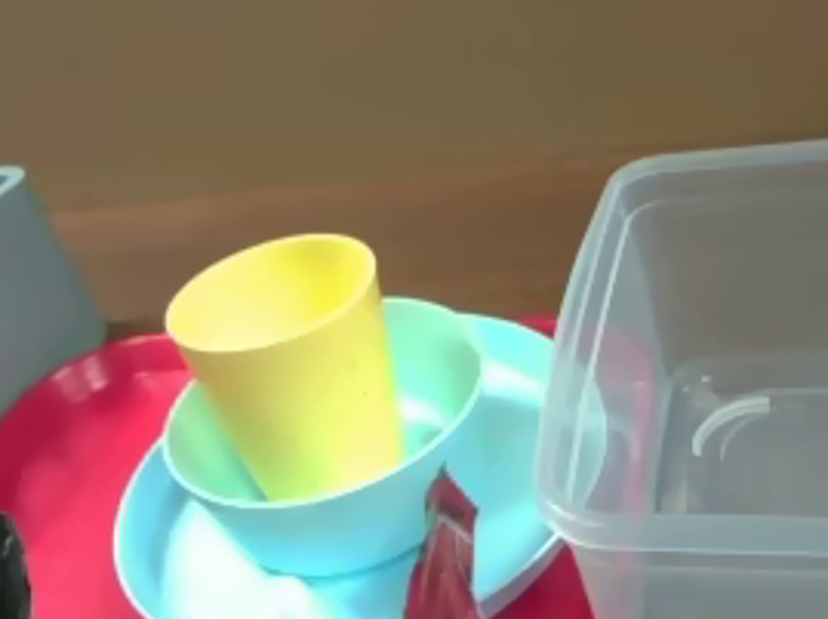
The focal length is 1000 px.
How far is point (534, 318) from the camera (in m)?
0.47
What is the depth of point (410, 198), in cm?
62.8
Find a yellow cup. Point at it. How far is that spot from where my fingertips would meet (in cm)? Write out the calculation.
Where the fingertips would meet: pixel (502, 560), depth ~ 9.5 cm
Yellow cup: pixel (312, 334), depth ~ 32.0 cm
Ahead = object depth - fingertip depth = 32.0 - 9.5 = 22.5 cm
Right of the fingertips ~ -6.1 cm
Down from the fingertips ~ 1.0 cm
Total distance = sqrt(ahead**2 + right**2 + down**2) = sqrt(22.5**2 + (-6.1)**2 + 1.0**2) = 23.3 cm
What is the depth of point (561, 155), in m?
0.64
